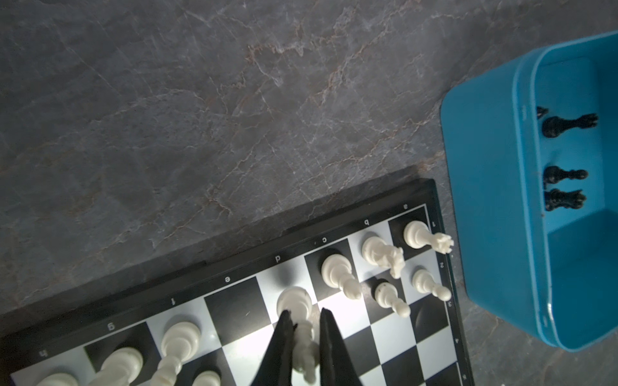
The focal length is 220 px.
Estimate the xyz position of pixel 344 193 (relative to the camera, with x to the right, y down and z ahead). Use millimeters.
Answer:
(27, -2, 159)

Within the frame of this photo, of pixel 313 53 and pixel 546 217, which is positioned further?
pixel 546 217

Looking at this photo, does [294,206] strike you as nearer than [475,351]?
Yes

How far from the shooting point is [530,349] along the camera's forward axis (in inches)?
8.59

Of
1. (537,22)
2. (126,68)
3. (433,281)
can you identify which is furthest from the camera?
(537,22)

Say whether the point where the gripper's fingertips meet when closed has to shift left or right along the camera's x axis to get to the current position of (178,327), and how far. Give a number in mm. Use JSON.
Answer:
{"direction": "left", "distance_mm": 71}

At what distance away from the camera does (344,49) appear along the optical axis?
15.1cm

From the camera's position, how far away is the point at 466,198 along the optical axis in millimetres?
167

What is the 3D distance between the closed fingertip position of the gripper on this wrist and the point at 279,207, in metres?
0.07

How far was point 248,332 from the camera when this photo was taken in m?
0.13

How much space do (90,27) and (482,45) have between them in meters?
0.27

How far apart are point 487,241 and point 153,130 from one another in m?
0.24

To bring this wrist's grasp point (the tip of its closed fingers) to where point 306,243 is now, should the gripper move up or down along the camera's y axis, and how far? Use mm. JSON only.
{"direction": "up", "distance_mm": 23}

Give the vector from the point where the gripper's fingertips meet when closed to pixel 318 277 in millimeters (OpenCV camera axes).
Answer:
(8, -2, 47)

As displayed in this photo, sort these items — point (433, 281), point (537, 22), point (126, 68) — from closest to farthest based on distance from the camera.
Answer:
point (126, 68) → point (433, 281) → point (537, 22)

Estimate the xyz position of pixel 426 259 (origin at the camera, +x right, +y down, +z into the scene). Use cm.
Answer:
(8.8, 4.4, 16.0)

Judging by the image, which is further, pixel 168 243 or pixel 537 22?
pixel 537 22

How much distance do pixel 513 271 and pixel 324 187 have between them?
0.14 meters

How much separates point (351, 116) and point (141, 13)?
0.14 m

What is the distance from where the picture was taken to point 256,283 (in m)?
0.13

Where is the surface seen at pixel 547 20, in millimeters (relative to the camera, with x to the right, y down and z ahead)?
(212, -146, 191)

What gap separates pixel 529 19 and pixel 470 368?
0.28 m

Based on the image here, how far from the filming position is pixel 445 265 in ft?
0.54

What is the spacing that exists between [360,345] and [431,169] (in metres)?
0.14

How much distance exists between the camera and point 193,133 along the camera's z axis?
0.13m

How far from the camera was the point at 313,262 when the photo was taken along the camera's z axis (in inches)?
5.48

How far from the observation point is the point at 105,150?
4.89 inches
